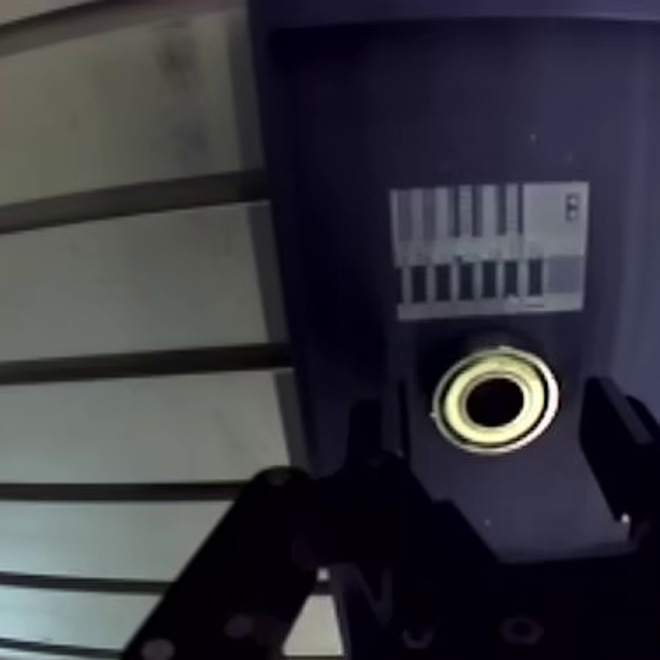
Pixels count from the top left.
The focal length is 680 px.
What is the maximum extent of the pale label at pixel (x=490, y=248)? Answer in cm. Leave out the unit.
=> 5.0
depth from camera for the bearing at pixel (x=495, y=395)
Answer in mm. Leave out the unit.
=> 180
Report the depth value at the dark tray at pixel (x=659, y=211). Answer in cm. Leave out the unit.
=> 16.3
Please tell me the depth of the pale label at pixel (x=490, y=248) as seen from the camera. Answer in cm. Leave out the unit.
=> 16.8
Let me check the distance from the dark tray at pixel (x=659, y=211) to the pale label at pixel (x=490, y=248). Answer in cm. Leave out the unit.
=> 4.6
